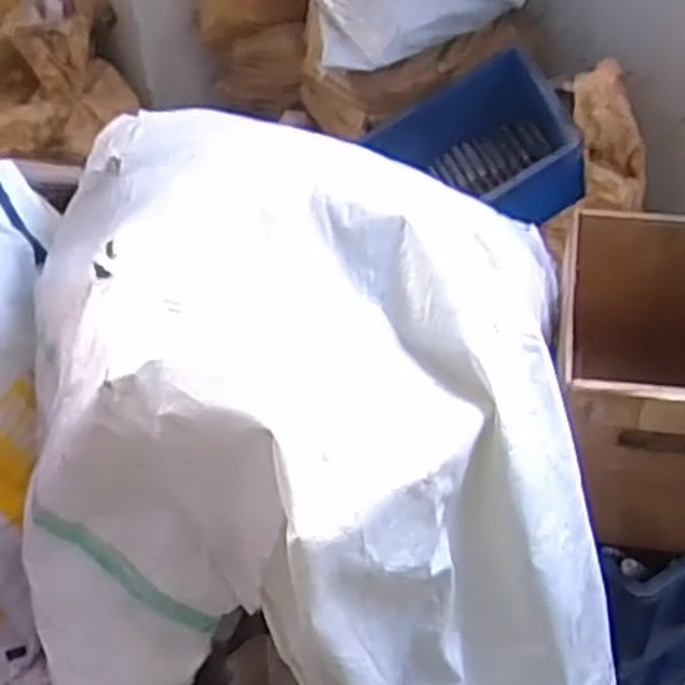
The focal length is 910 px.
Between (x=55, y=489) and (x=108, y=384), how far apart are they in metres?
0.112

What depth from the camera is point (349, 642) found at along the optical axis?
0.637 m

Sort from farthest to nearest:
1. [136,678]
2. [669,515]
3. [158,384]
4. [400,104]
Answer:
[400,104] → [669,515] → [136,678] → [158,384]

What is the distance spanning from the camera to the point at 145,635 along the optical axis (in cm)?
74.4

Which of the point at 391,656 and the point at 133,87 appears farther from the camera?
the point at 133,87

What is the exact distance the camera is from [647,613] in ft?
2.911

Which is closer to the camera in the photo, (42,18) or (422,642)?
(422,642)

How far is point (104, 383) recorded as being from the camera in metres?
0.690

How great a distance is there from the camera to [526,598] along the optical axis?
0.705 m

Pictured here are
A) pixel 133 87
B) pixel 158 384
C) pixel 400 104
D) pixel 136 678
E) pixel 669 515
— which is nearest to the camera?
pixel 158 384

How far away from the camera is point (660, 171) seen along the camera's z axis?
156.6 cm

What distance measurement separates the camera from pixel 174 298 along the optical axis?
29.00 inches

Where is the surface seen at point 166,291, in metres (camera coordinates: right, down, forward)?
(-0.137, -0.037, 0.747)

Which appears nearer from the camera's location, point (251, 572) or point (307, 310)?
point (251, 572)

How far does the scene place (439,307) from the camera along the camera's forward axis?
0.734 metres

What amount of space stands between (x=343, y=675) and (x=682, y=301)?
2.003 feet

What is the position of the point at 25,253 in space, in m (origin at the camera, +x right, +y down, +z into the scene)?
(-0.331, -0.090, 1.026)

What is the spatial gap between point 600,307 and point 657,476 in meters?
0.276

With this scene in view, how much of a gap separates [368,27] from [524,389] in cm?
91.7

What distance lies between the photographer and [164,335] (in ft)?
2.325

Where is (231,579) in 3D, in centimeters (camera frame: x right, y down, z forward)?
(-8.8, 18.8, 71.8)

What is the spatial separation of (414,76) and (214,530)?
102.4 centimetres

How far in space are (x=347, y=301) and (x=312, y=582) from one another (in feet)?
0.857
